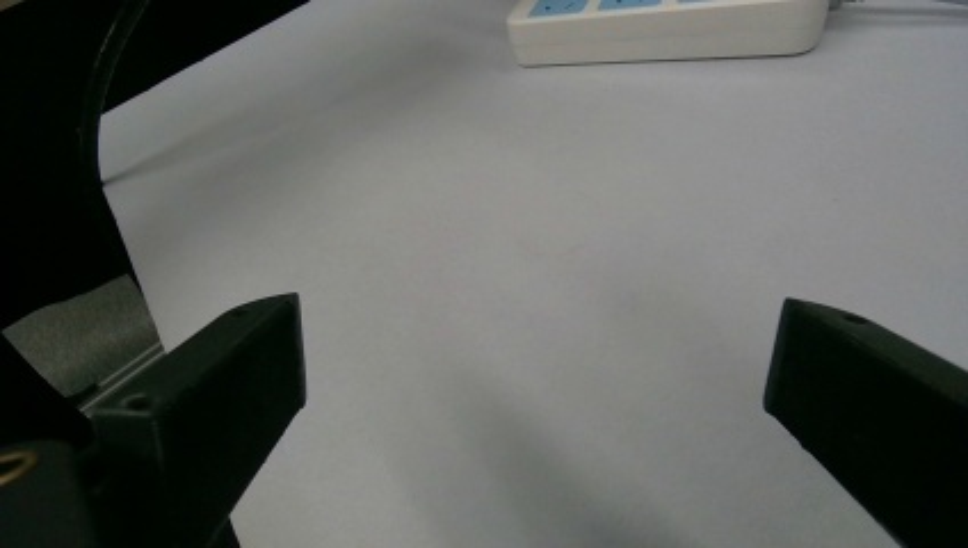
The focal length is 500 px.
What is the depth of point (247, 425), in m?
0.075
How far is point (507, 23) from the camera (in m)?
0.294
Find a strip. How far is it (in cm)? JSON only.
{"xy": [665, 30], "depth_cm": 26.0}
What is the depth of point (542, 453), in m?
0.155
